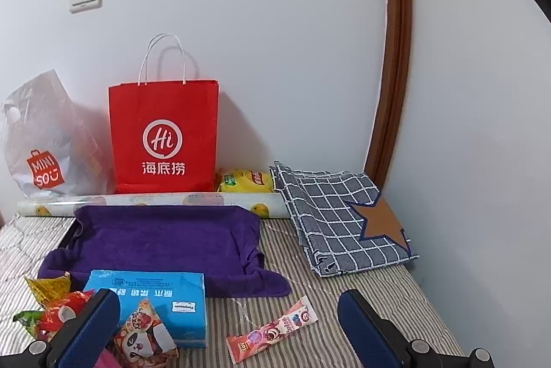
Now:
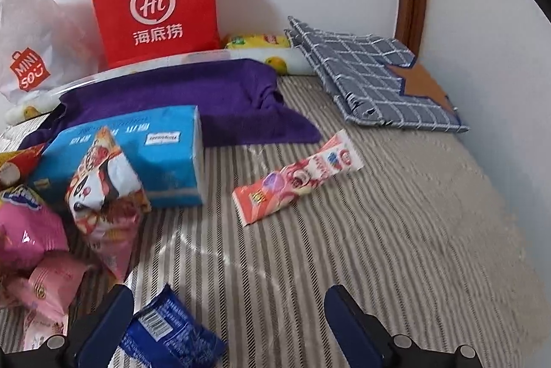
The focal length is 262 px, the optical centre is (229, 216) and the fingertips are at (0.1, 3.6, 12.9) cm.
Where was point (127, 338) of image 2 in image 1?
out of view
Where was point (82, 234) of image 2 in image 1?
out of view
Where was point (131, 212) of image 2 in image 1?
[166, 358]
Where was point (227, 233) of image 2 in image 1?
out of view
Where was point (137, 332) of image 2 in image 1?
out of view
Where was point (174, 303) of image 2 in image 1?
out of view
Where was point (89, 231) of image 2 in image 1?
out of view
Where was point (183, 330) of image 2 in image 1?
out of view
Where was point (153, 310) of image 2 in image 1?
out of view
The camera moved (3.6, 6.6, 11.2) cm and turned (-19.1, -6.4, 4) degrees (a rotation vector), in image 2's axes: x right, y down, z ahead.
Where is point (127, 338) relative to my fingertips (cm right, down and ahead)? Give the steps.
Same point in image 1: out of view, so can't triangulate
Depth ≈ 13.6 cm
Right of the camera ≈ -6.1 cm
Down from the camera ≈ 7.3 cm
From the fingertips = (right, down, depth) - fingertips = (-6.1, 7.3, 13.6) - (0.1, 3.6, 12.9) = (-6.2, 3.7, 0.7) cm
Would the fingertips close on that exact spot? no
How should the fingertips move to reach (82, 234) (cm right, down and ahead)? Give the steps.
Same point in image 1: out of view, so can't triangulate
Depth ≈ 15.5 cm
Right of the camera ≈ -9.8 cm
Down from the camera ≈ 1.2 cm
From the fingertips = (right, down, depth) - fingertips = (-9.8, 1.2, 15.5) - (0.1, 3.6, 12.9) = (-9.9, -2.4, 2.6) cm
Would the fingertips close on that exact spot? no
